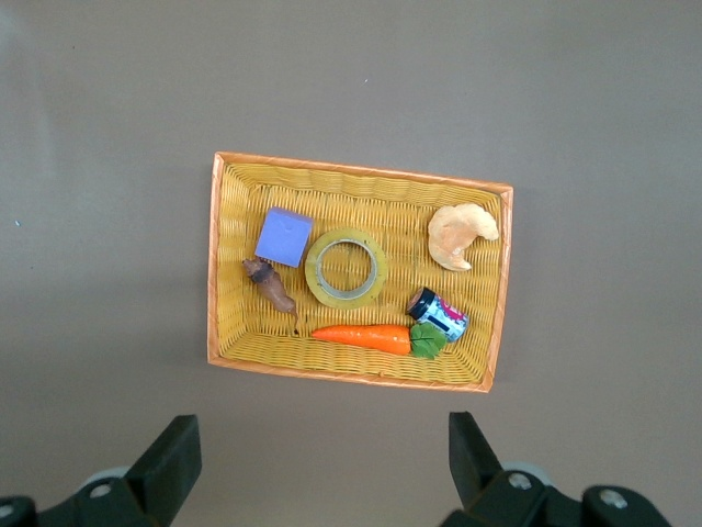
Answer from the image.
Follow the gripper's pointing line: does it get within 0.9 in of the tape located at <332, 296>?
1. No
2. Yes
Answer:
1. No
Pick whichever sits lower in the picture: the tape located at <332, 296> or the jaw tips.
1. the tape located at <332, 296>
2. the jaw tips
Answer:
2. the jaw tips
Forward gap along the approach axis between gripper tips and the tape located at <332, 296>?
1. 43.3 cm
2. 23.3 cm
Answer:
1. 43.3 cm
